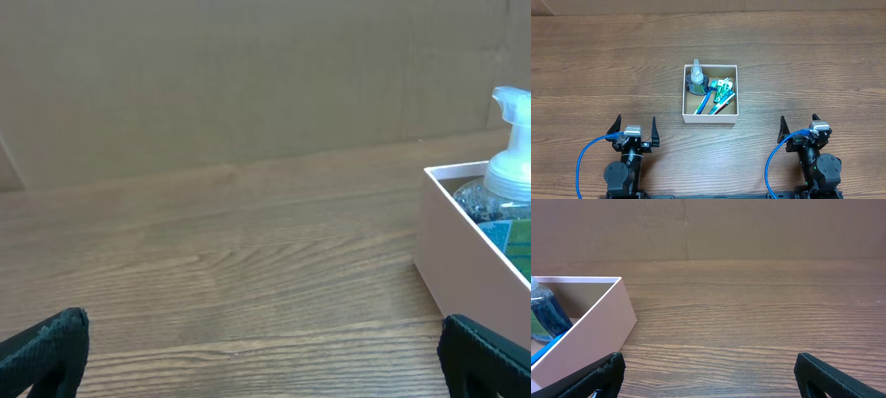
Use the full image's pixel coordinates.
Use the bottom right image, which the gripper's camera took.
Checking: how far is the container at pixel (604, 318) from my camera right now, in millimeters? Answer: 271 mm
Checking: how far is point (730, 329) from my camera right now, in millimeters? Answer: 347 mm
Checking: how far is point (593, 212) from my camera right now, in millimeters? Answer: 552 mm
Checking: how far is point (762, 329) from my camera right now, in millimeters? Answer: 343 mm
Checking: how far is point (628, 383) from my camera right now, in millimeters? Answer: 265 mm
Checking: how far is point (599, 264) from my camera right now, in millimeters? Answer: 639 mm
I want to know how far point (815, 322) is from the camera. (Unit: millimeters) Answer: 352 mm
